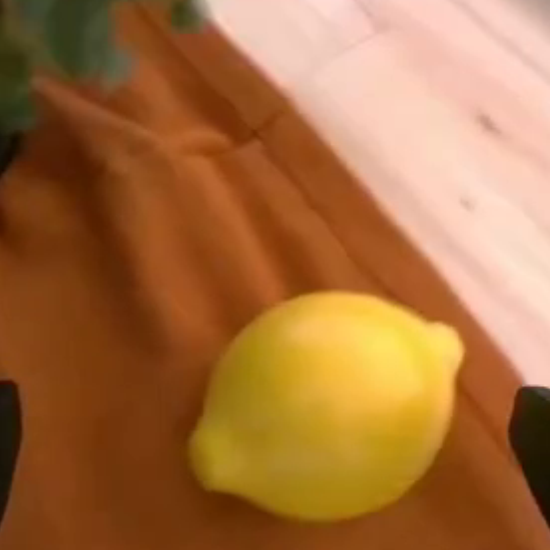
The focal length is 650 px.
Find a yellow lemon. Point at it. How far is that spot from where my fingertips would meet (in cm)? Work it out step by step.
Where the fingertips would meet: pixel (259, 413), depth ~ 10.9 cm
Yellow lemon: pixel (325, 403), depth ~ 11.7 cm
Forward = object depth - fingertip depth = 11.7 - 10.9 = 0.8 cm
Right of the fingertips ~ 1.3 cm
Down from the fingertips ~ 0.0 cm
Distance = sqrt(forward**2 + right**2 + down**2) = sqrt(0.8**2 + 1.3**2 + 0.0**2) = 1.5 cm
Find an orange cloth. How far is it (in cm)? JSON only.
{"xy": [104, 337], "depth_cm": 14.9}
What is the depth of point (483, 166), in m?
0.184
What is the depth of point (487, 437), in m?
0.144
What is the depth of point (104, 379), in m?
0.145
